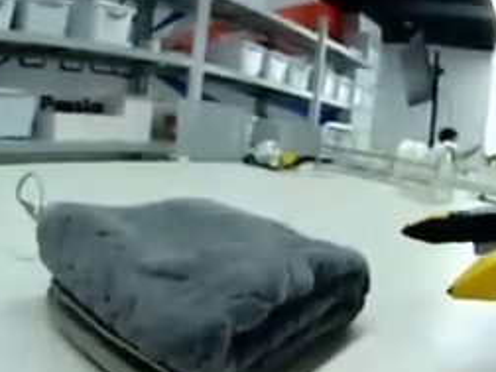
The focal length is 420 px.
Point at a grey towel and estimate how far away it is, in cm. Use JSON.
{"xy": [203, 284], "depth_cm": 19.7}
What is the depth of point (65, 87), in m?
2.650
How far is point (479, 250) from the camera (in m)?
0.298
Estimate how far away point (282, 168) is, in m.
1.346
